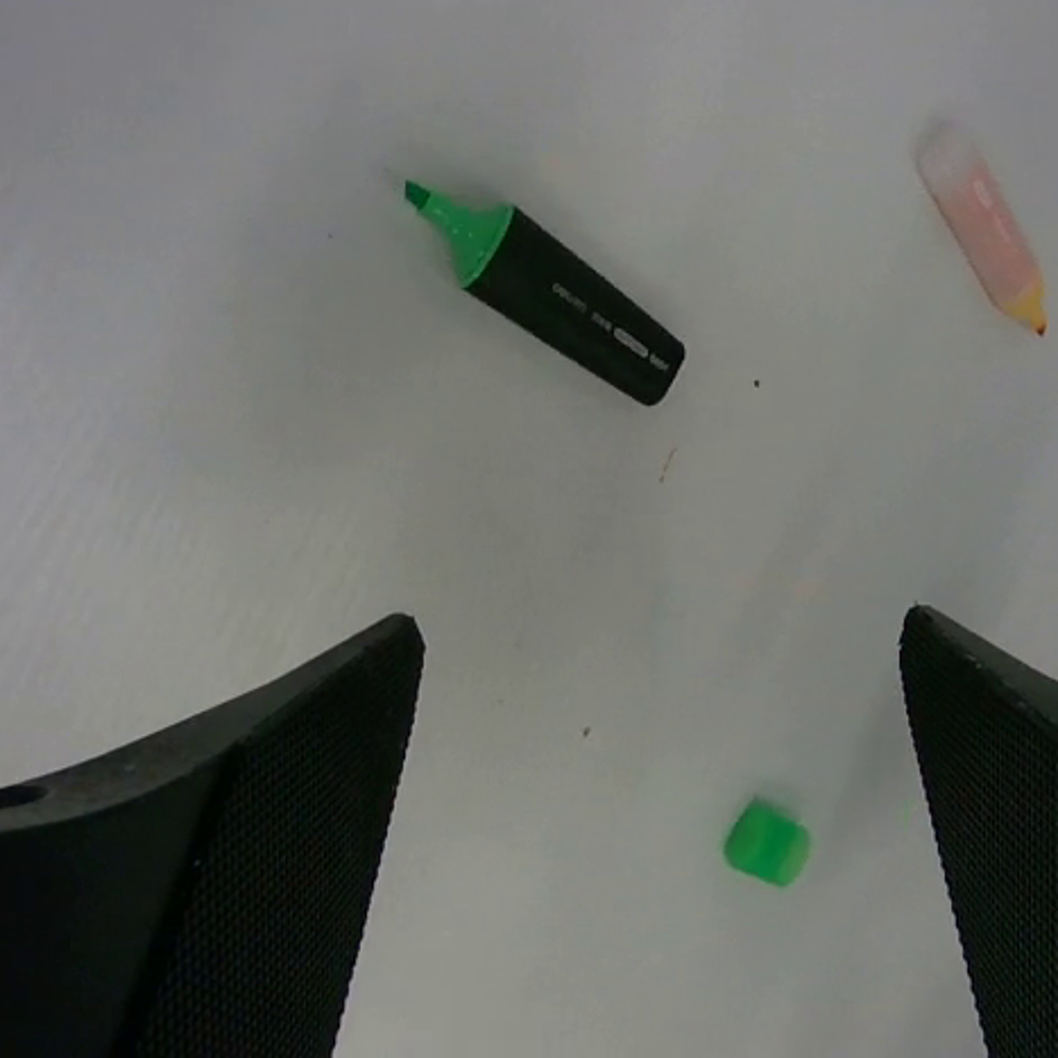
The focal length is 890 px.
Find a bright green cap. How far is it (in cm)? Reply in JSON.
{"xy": [769, 843], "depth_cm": 35.6}
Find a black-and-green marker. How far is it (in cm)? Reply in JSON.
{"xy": [510, 263], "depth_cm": 24.6}
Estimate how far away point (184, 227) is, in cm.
21.7
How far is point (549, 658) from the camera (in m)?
0.298
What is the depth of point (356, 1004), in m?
0.286
